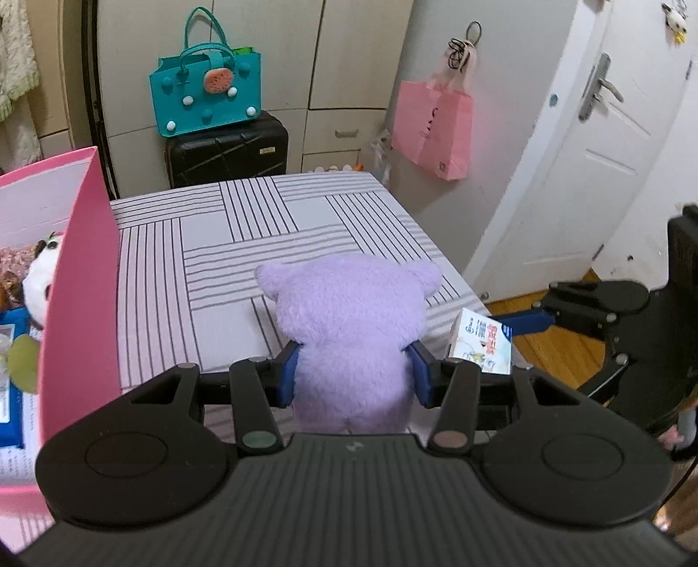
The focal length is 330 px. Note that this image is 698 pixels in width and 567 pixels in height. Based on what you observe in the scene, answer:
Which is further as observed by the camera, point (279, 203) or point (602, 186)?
point (602, 186)

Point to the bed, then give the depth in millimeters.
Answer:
(244, 244), 320 millimeters

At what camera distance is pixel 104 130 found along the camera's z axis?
725 millimetres

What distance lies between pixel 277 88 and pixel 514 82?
2.409 feet

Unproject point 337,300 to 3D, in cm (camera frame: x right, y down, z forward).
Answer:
(-0.6, 1.4, 14.6)

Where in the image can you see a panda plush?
(42,279)

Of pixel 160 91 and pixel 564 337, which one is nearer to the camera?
pixel 160 91

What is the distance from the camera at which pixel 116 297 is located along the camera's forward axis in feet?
0.790

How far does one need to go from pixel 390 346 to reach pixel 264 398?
0.222ft

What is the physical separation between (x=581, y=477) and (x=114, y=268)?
34.0 cm

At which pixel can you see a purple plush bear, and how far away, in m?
[349,323], 0.141 m

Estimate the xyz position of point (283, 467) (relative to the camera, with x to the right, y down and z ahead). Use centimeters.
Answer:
(-1.2, 3.5, 4.9)

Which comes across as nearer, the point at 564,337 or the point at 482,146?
the point at 482,146

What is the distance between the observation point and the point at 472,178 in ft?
2.969

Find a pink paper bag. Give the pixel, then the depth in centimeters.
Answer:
(434, 127), 90.4 centimeters

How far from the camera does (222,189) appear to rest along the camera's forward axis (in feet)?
1.247

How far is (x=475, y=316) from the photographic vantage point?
0.214 meters

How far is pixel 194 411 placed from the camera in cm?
7.3

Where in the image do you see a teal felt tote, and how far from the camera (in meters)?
(205,92), 0.689 meters

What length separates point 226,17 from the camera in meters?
0.684

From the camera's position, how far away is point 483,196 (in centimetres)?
88.3

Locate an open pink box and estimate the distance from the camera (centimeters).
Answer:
(83,279), 16.0 centimeters

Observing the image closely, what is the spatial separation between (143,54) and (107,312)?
34.43 inches
